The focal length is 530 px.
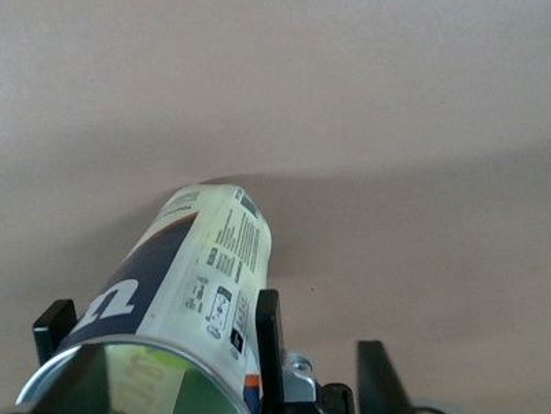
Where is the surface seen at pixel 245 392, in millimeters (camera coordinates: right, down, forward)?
(-9, 57, 169)

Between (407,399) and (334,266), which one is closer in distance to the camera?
(407,399)

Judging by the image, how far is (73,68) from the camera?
1.096 feet

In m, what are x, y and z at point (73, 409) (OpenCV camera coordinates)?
(-0.048, 0.048, 0.128)

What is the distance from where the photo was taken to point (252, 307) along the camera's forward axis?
21.5 centimetres

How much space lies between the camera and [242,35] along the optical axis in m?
0.325

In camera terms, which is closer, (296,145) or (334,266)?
(296,145)

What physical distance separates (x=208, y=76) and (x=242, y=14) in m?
0.044

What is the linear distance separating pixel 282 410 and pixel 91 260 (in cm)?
22.0

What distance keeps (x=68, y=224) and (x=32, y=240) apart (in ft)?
0.095

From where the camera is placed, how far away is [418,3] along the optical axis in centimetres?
31.6

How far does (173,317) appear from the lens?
0.574ft

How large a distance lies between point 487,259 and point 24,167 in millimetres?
319

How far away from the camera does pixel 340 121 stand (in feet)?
1.113

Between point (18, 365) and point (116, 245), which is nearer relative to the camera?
point (116, 245)

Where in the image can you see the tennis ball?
[164,362]

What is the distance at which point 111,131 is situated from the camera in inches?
13.60

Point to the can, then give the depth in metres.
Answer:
(199, 257), 0.220 metres

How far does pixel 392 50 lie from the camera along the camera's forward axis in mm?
325
